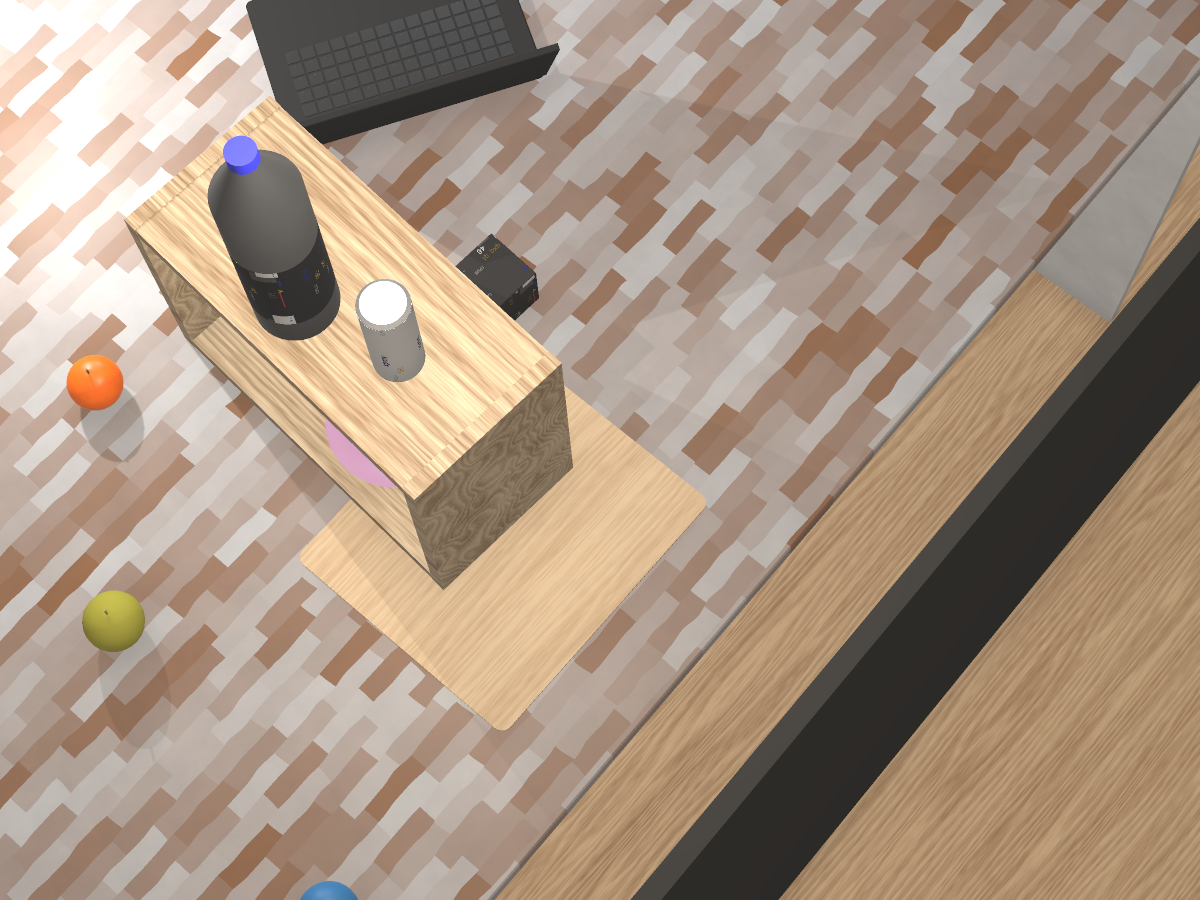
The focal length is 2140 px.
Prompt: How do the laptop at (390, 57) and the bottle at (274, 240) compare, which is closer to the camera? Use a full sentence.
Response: Of the bottle at (274, 240) and the laptop at (390, 57), the one nearer the lens is the bottle.

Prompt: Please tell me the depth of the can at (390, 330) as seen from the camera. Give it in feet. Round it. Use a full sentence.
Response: The estimated depth of the can at (390, 330) from the camera is 7 feet.

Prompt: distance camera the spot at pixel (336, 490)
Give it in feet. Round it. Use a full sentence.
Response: From the viewpoint of this photo, the spot at pixel (336, 490) is 8 feet away.

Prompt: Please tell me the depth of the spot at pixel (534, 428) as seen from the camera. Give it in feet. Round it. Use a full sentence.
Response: The depth at the spot at pixel (534, 428) is 7 feet.

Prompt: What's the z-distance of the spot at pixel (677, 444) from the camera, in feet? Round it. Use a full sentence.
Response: The spot at pixel (677, 444) is at a depth of 8 feet.

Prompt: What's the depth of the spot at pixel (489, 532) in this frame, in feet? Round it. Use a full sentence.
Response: The spot at pixel (489, 532) appears at a camera distance of 8 feet.

